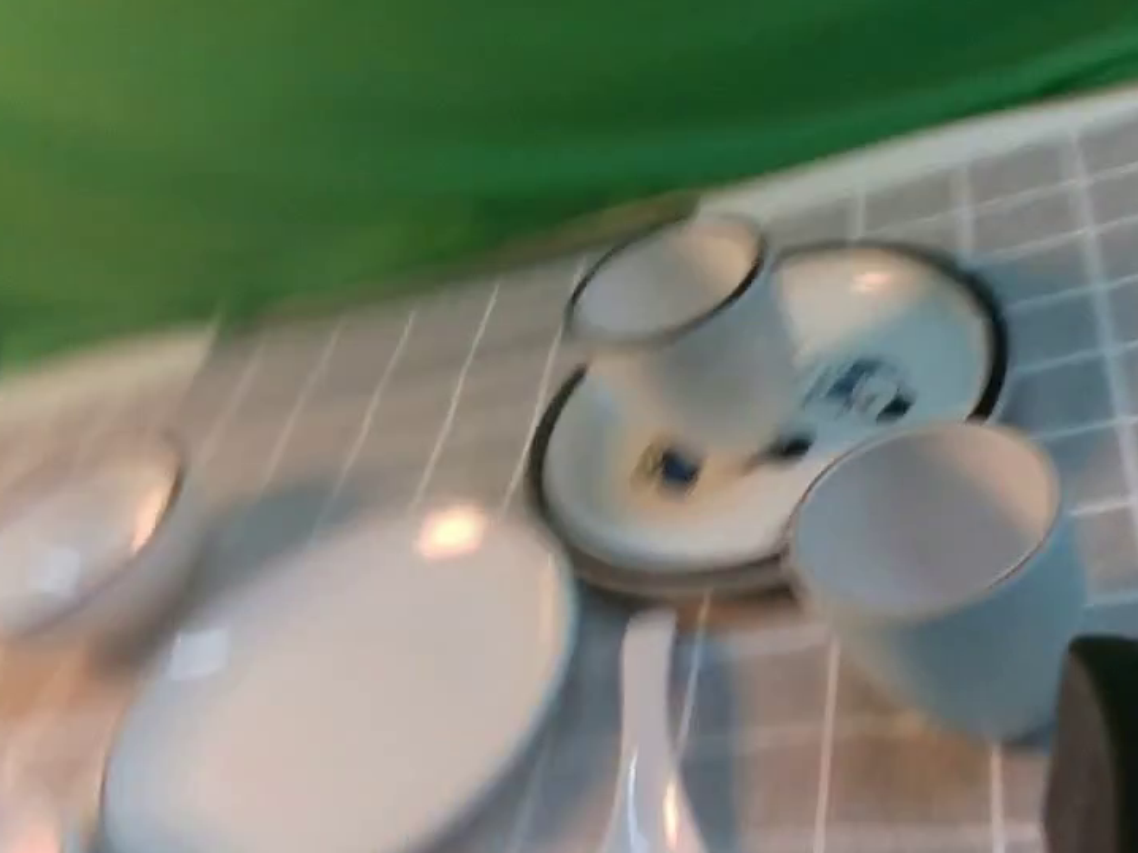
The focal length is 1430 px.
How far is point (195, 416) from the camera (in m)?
0.61
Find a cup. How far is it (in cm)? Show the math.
Location: (934, 538)
Edge pixels: (792, 522), (1083, 609)
Size in pixels = √((1083 - 792)² + (609 - 522)²) = 304 px
True size ≈ 8.2 cm
Depth = focal length × true size / size in pixels = 1430 × 8.2 / 304 = 38.6 cm
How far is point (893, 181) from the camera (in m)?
0.60
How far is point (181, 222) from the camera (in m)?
0.76
